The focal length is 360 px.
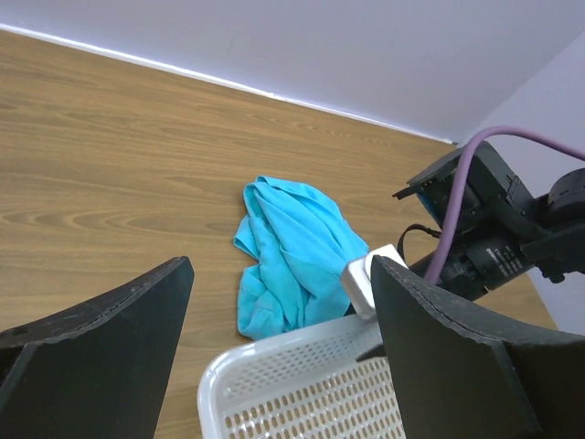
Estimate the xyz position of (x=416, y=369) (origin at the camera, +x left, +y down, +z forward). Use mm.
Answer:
(-34, 41, 101)

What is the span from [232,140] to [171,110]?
4.14 inches

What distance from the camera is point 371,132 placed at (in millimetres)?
797

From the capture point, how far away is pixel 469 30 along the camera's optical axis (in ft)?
2.240

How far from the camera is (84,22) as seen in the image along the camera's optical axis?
539 mm

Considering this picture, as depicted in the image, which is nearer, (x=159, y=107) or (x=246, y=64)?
(x=159, y=107)

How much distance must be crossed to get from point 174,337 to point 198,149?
1.480ft

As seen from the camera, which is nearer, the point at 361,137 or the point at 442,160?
the point at 442,160

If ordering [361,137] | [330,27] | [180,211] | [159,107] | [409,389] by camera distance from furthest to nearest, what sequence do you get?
1. [361,137]
2. [330,27]
3. [159,107]
4. [180,211]
5. [409,389]

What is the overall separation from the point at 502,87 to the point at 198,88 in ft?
2.269

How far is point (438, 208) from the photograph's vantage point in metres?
0.299

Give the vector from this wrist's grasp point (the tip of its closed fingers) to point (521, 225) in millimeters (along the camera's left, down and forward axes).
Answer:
(-176, -16, 116)

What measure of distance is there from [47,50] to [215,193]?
32.5cm

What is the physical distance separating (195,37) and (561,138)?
0.770 m

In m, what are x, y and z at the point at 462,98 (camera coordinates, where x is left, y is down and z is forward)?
(-0.394, -0.298, 0.837)

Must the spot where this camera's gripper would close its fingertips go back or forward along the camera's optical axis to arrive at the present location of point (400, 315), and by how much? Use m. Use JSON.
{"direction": "back", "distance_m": 0.036}

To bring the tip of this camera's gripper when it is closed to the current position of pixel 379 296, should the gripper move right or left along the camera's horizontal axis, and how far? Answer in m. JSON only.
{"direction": "right", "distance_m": 0.039}

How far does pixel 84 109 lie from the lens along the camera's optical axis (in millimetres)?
491

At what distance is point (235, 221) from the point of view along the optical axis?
50.1 cm

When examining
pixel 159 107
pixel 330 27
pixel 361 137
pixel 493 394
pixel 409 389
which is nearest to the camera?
pixel 493 394

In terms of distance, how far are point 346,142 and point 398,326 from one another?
25.58 inches

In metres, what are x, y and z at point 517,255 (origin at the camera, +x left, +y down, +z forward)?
(-0.180, 0.025, 0.286)

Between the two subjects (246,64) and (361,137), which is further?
(361,137)

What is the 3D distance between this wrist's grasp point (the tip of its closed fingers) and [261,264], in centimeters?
31.3

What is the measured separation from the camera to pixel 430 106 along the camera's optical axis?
2.757 ft

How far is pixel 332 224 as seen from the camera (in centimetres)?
48.7

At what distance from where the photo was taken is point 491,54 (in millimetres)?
743
